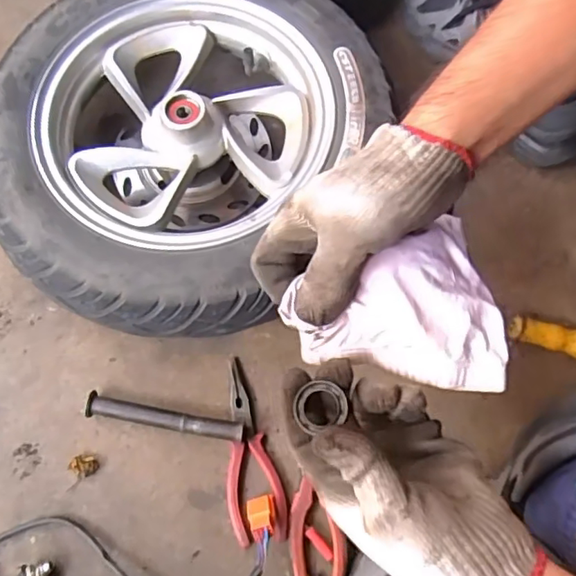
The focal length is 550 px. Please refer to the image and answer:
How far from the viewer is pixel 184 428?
48.8 centimetres

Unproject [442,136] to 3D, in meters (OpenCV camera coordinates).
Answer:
(0.082, -0.082, 0.306)

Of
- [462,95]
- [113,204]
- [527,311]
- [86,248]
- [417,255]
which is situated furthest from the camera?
[527,311]

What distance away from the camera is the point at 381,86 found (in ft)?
1.679

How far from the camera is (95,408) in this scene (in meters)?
0.492

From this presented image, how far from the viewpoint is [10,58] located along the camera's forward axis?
496 millimetres

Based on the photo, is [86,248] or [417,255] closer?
[417,255]

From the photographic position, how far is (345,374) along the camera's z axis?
329 mm

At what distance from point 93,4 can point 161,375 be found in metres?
0.374

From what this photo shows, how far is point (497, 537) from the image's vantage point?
314 millimetres

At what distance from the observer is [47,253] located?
43.5cm

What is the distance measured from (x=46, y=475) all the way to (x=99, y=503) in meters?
0.054

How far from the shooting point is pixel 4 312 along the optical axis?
0.530 metres

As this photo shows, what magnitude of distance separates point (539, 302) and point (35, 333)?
19.35 inches

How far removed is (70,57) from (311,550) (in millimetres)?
497

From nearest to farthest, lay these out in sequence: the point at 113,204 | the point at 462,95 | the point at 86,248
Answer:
the point at 462,95 < the point at 86,248 < the point at 113,204

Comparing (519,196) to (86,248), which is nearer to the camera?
(86,248)

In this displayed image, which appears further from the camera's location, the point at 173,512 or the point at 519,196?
the point at 519,196

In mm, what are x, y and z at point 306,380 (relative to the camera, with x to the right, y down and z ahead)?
(10, 54, 334)

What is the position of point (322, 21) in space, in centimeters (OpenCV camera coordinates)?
(3.2, -25.8, 52.6)

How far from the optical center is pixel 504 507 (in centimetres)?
33.1

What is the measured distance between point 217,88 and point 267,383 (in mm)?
360

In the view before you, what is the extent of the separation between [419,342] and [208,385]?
0.247 metres
